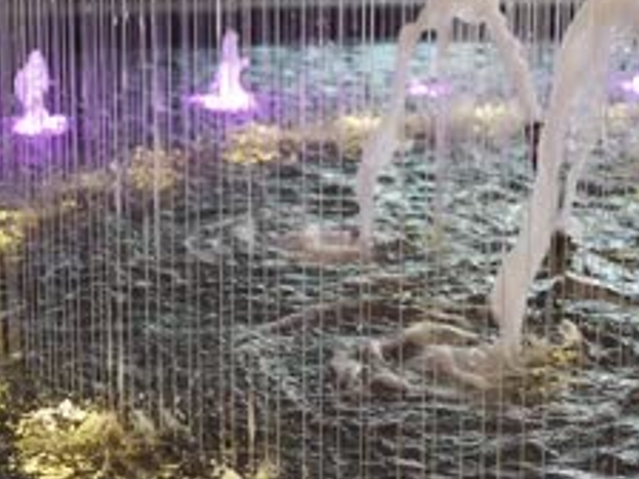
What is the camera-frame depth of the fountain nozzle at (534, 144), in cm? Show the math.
Edge pixels: (537, 120), (531, 168)
Real size across the line of sight ≈ 22.3 cm
Apparent size = √((537 − 531)² + (168 − 120)²) = 48 px
Focal length ≈ 1800 px
Depth = focal length × real size ÷ apparent size = 1800 × 22.3 ÷ 48 = 836.2 cm
